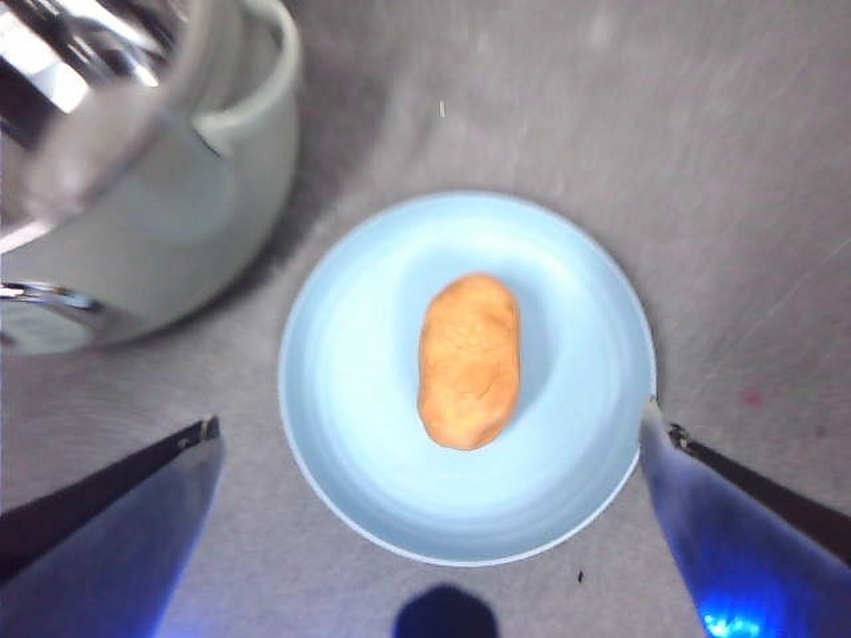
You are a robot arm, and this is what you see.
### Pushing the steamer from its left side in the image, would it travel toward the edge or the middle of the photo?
the middle

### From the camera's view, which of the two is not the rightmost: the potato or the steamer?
the steamer

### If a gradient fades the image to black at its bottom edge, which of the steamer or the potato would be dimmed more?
the potato

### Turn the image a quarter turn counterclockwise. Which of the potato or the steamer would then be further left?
the steamer

